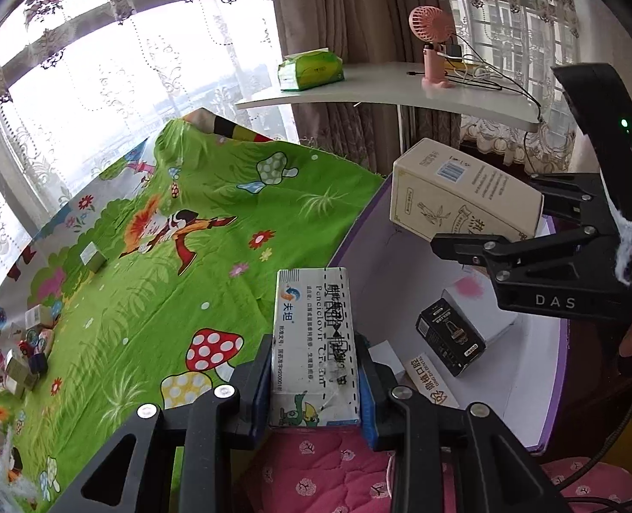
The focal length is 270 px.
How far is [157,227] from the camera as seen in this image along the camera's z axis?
42.2 centimetres

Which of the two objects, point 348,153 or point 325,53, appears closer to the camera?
point 325,53

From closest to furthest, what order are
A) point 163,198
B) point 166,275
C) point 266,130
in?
point 166,275
point 163,198
point 266,130

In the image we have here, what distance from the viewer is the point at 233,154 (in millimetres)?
401

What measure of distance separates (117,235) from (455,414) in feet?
1.921

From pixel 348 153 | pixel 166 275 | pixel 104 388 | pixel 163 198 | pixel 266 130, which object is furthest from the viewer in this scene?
pixel 348 153

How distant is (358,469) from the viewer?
17.2cm

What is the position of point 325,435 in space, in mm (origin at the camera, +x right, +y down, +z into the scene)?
(10, 166, 207)

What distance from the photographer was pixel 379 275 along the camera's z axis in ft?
1.225

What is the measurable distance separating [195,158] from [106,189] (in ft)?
0.929

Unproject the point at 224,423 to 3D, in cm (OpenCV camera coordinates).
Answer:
(-2.7, 4.8, 6.2)

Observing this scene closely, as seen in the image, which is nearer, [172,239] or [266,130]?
[172,239]

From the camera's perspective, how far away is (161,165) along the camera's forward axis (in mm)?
442

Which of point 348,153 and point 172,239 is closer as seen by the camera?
point 172,239

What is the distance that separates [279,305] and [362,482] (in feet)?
0.605

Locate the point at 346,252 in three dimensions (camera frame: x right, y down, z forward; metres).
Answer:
(0.032, -0.005, 0.282)

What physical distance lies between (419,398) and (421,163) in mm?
133

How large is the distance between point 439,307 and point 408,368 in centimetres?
8.0

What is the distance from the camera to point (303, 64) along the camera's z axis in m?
0.477

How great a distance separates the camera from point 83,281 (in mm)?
373

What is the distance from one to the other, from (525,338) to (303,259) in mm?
297

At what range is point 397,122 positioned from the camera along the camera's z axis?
1.077 meters

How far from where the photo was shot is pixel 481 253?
0.413 ft
